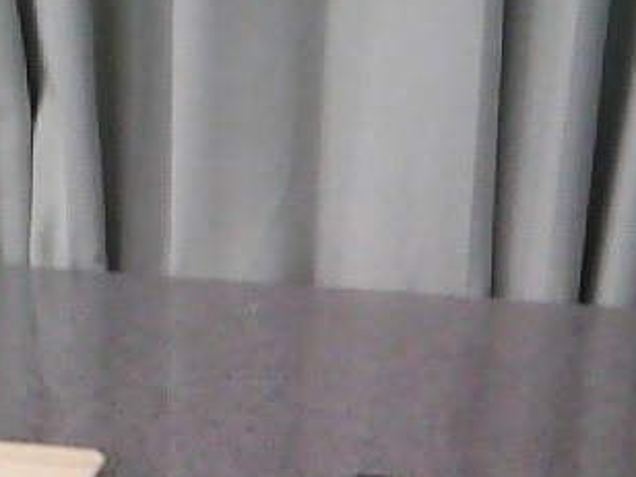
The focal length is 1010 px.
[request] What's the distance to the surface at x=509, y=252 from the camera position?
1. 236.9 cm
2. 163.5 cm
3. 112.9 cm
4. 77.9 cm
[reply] 4. 77.9 cm
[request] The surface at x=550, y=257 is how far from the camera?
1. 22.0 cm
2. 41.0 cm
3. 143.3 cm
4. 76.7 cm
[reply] 4. 76.7 cm
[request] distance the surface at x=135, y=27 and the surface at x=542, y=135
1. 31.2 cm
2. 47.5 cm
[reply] 1. 31.2 cm
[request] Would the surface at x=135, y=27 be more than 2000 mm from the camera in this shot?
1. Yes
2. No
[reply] 2. No
